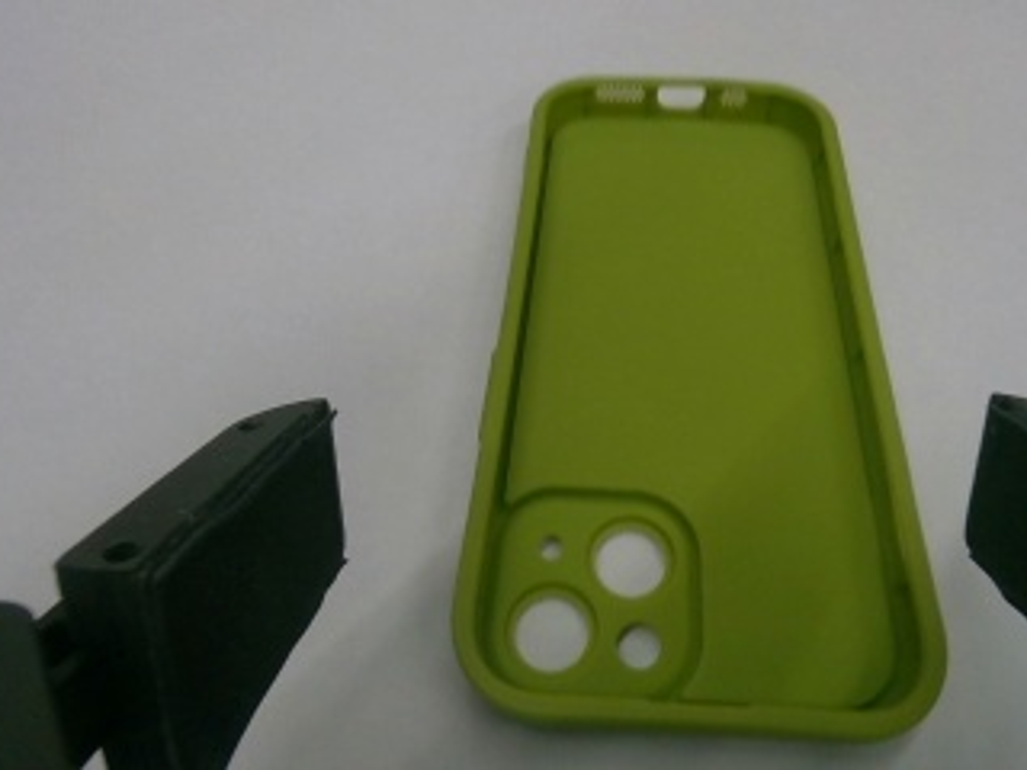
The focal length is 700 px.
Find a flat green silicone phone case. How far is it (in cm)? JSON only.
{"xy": [698, 399], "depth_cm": 14.4}
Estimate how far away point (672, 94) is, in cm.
19.5
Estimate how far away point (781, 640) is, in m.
0.12
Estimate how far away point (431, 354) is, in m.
0.15
